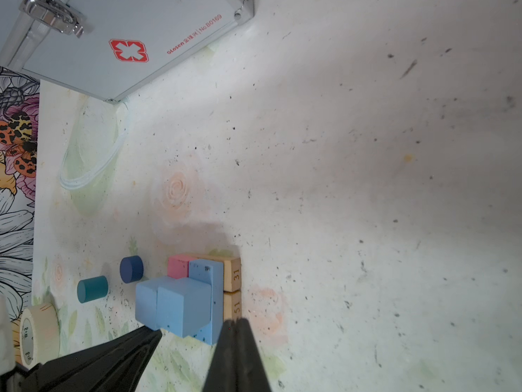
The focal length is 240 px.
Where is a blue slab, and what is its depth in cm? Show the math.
Location: (184, 295)
Edge pixels: (157, 306), (209, 308)
Apparent size = sqrt((209 - 157)^2 + (308 - 306)^2) = 52 px
True size ≈ 4.0 cm
Depth = focal length * true size / apparent size = 240 * 4.0 / 52 = 18.5 cm
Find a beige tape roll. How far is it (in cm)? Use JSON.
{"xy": [39, 329], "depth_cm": 44.1}
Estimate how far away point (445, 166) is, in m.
0.132
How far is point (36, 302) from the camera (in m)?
0.549
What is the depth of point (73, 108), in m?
0.457
